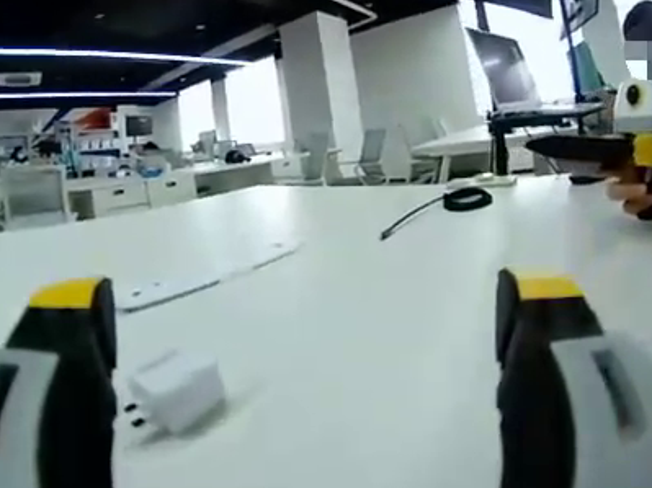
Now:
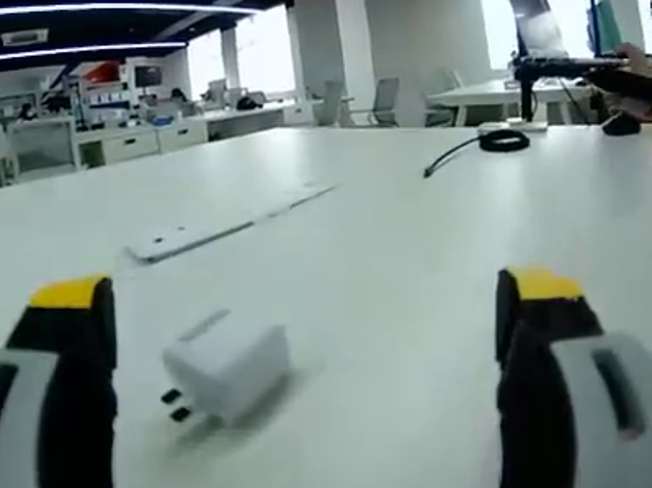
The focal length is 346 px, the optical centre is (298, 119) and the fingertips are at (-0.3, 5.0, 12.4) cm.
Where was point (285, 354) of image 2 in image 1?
[221, 386]
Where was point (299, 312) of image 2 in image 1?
[244, 356]
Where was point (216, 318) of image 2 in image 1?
[168, 356]
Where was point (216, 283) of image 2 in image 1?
[181, 331]
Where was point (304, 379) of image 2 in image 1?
[238, 404]
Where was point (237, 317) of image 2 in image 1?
[185, 356]
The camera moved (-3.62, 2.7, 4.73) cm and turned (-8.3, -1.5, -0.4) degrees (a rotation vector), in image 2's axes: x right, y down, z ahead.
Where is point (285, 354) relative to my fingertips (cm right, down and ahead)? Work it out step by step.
Match in image 1: (221, 386)
Lens distortion: too large to triangulate
Estimated depth ≈ 13.0 cm
Right of the camera ≈ -0.6 cm
Down from the camera ≈ 10.7 cm
From the fingertips = (right, down, depth) - fingertips = (-0.6, 10.7, 13.0) - (-0.3, 5.0, 12.4) = (-0.3, 5.7, 0.6) cm
If I closed now, would that point be between the fingertips? no
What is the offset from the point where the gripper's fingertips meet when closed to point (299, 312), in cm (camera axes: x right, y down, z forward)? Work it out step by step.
Match in image 1: (244, 356)
Lens distortion: too large to triangulate
Estimated depth ≈ 19.1 cm
Right of the camera ≈ 0.1 cm
Down from the camera ≈ 12.0 cm
From the fingertips = (right, down, depth) - fingertips = (0.1, 12.0, 19.1) - (-0.3, 5.0, 12.4) = (0.4, 7.0, 6.7) cm
If I closed now, would that point be between the fingertips? no
